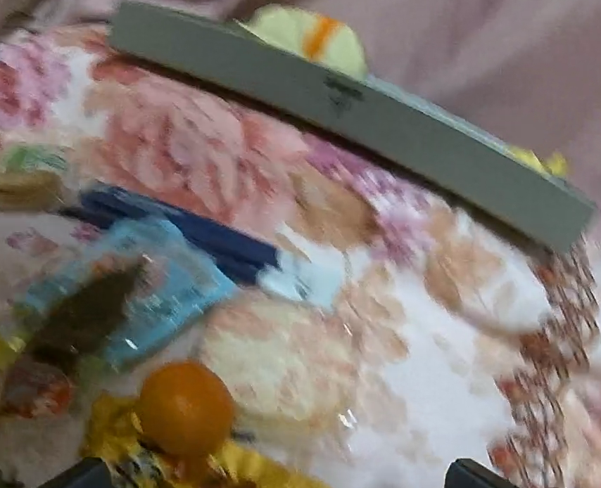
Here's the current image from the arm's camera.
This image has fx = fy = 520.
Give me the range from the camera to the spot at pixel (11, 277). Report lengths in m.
0.228 meters or so.
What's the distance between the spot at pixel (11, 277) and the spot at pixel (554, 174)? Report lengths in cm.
~46.1 centimeters
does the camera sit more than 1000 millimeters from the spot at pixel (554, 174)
no
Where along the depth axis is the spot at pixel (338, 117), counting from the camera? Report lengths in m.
Depth: 0.305 meters.
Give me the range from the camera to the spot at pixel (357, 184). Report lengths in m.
I'd estimate 0.303 meters.
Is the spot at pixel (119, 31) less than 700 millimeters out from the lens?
yes
